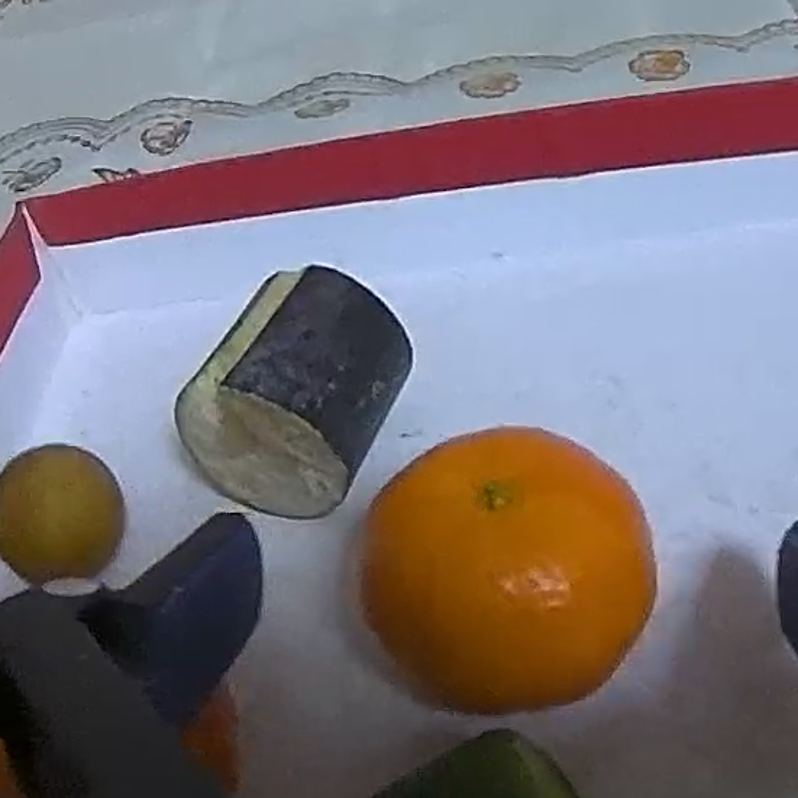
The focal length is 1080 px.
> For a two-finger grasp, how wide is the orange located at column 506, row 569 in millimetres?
41
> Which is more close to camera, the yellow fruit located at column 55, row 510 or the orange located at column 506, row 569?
orange
